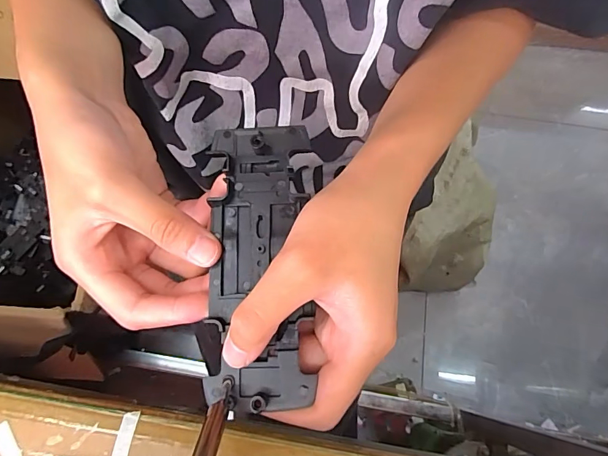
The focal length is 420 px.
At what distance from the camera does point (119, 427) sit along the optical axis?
0.168 meters

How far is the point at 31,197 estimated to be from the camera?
2.684 ft

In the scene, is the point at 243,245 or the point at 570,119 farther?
the point at 570,119

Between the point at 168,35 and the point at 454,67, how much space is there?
18.5 cm

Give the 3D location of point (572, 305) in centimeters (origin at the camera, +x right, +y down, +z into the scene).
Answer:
(64.6, 18.7, 101.4)

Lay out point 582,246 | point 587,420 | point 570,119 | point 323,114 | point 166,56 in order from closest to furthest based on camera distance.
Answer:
point 166,56 → point 323,114 → point 587,420 → point 582,246 → point 570,119

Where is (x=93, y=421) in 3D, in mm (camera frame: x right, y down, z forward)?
(-86, 79, 169)

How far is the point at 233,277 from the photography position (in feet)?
0.621

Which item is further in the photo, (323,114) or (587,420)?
(587,420)

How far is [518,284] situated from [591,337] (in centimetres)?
19.5

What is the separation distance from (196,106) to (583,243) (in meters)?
1.060

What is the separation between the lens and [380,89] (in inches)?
10.84

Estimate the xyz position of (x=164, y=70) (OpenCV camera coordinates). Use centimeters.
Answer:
(-10.0, -11.3, 29.6)

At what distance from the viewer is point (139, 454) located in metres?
0.164

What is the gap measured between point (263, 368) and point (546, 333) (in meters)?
1.033

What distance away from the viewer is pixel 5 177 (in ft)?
2.734

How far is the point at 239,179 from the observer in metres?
0.197

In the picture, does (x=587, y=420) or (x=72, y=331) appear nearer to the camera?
(x=72, y=331)

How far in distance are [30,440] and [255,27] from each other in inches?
10.14

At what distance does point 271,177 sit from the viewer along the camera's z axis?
195 millimetres

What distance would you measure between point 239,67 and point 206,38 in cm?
3.3

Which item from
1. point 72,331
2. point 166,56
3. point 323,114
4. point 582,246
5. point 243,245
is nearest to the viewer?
point 243,245

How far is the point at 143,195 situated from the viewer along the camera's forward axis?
17.8 centimetres
